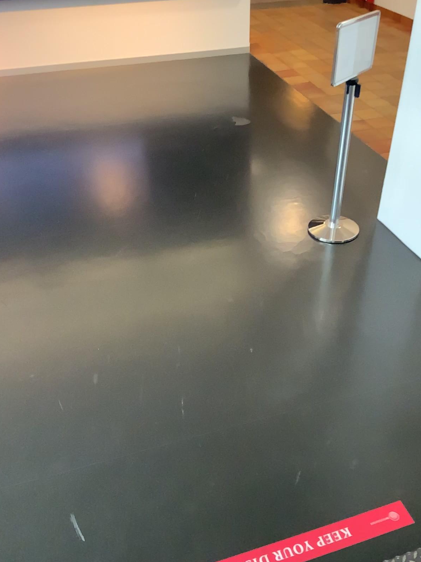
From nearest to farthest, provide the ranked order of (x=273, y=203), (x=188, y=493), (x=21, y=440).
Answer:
(x=188, y=493)
(x=21, y=440)
(x=273, y=203)

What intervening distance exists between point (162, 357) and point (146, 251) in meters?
1.00

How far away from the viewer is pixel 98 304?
10.8 feet

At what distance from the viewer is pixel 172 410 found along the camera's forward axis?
105 inches

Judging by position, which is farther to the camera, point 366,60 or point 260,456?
point 366,60

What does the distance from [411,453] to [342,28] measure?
7.92 feet

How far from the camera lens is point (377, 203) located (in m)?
4.16

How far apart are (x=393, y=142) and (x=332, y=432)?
6.76 feet

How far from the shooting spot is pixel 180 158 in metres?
4.97

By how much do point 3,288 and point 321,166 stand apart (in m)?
2.76

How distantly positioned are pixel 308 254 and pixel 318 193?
34.1 inches

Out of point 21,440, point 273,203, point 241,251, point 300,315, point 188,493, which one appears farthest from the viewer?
point 273,203

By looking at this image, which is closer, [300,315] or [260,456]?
[260,456]

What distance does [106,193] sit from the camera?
4.44 meters

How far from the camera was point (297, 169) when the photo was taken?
4704mm

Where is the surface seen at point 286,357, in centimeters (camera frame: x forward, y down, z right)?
(294, 40, 40)

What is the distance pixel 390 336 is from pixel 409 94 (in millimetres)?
1483

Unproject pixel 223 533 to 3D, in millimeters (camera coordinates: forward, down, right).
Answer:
(2176, 963, 49)

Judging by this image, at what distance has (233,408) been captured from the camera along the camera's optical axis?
2.68 m

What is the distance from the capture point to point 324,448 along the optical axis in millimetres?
2487

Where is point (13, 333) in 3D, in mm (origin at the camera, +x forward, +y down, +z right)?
(3110, 288, -1076)

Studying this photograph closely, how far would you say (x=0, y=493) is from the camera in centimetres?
233

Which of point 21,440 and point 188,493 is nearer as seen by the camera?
point 188,493
